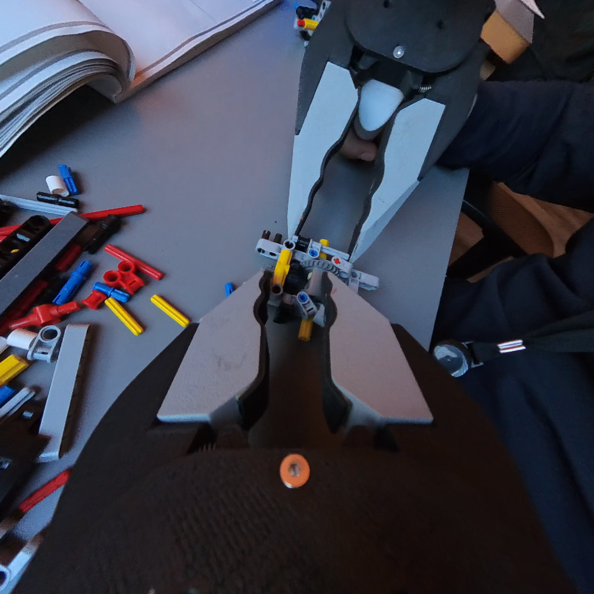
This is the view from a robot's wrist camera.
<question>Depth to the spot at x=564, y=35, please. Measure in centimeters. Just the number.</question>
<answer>69.5</answer>
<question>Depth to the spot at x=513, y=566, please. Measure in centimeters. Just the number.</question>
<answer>3.9</answer>
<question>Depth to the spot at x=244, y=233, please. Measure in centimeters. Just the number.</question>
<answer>17.3</answer>
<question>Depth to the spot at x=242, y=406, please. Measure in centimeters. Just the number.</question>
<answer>6.8</answer>
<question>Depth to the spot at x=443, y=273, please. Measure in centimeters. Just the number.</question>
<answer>24.2</answer>
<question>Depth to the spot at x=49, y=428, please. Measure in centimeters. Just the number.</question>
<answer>10.0</answer>
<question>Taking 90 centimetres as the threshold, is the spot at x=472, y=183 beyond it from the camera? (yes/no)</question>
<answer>no</answer>
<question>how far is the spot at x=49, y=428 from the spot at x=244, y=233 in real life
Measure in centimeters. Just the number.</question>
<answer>13.6</answer>
